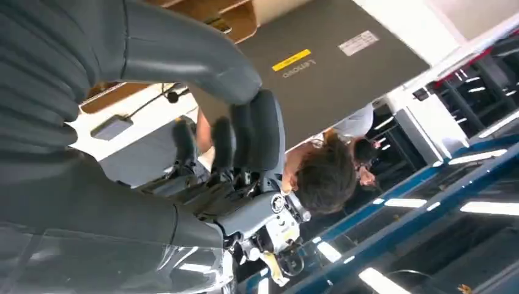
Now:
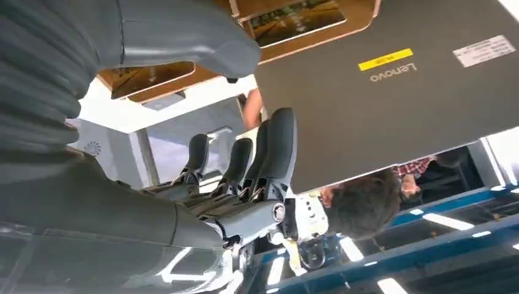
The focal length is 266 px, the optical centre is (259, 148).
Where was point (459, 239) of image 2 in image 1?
[418, 215]
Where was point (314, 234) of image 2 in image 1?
[288, 241]
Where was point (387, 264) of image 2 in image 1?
[364, 255]
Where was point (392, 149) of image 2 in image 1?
[308, 125]
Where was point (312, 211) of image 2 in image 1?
[281, 219]
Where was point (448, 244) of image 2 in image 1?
[411, 222]
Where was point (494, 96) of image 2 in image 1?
[371, 73]
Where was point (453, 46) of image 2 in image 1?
[335, 42]
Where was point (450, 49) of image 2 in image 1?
[336, 45]
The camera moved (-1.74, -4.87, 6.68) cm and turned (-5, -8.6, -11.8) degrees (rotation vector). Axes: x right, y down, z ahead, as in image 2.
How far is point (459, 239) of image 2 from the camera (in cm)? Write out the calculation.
In image 1: (418, 215)
Lens distortion: small
Without the rotation = (418, 215) rotated by (5, 8.6, 11.8) degrees = (456, 234)
Parallax in y = 234 - 239 = -5 px, too small to triangulate
Estimated depth ~ 390.8 cm
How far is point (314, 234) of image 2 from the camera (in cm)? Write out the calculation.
In image 1: (288, 241)
Lens distortion: small
Without the rotation = (288, 241) rotated by (5, 8.6, 11.8) degrees = (310, 226)
Parallax in y = 226 - 234 = -8 px, too small to triangulate
Estimated depth ~ 205.1 cm
